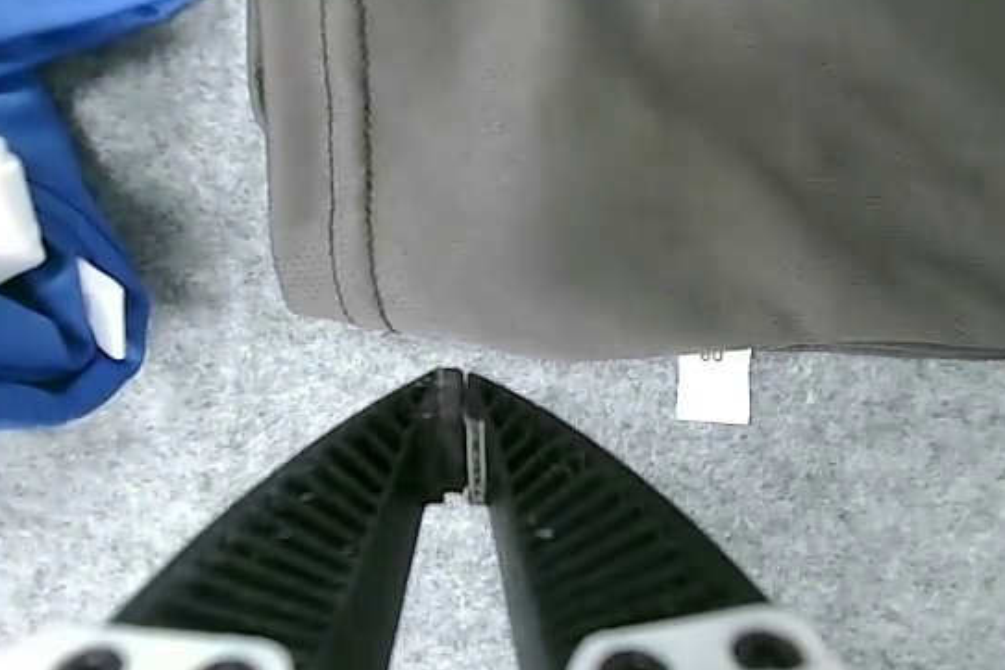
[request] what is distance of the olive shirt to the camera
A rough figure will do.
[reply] 16 cm
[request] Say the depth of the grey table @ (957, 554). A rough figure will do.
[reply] 19 cm
